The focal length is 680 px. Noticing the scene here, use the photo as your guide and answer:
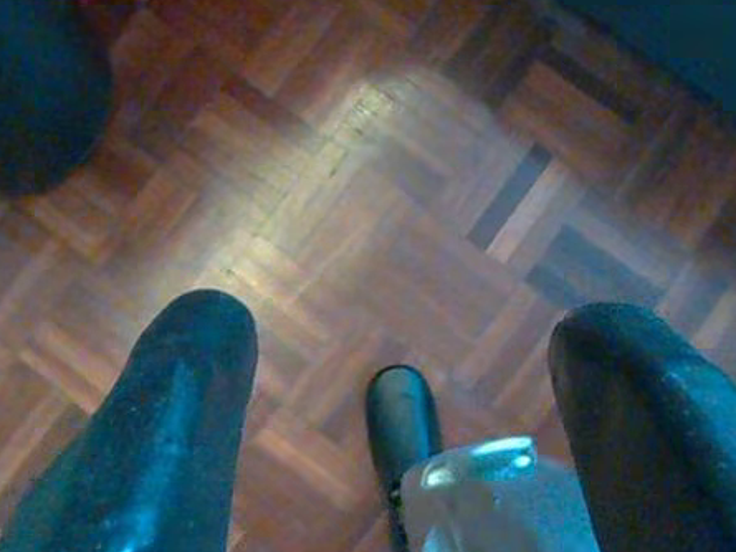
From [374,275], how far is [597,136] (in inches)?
10.82

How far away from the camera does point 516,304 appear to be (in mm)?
686

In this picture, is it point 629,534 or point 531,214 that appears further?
point 531,214

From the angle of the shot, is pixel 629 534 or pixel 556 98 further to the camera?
pixel 556 98

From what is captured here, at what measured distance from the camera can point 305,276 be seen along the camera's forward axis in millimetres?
686

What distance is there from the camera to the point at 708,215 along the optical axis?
69.7 centimetres

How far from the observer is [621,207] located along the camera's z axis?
0.70 meters

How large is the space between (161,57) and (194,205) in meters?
0.17

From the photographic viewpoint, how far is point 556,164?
2.298 ft

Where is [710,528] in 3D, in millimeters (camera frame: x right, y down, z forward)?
(32, 23, 62)

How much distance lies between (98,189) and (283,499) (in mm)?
373

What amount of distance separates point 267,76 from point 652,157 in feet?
1.35

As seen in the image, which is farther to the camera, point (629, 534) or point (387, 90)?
point (387, 90)

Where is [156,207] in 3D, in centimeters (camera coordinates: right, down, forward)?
(-22.0, -7.1, 69.3)

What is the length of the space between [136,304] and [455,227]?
33.7cm

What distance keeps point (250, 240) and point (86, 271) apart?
17.3 cm

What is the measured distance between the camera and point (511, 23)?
715mm

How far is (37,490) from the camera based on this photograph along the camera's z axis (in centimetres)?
6.1

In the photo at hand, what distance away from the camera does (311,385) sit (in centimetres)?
67.5

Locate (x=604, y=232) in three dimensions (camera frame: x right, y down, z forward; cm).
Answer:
(24.3, -4.5, 69.4)

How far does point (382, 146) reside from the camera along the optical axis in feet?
2.30
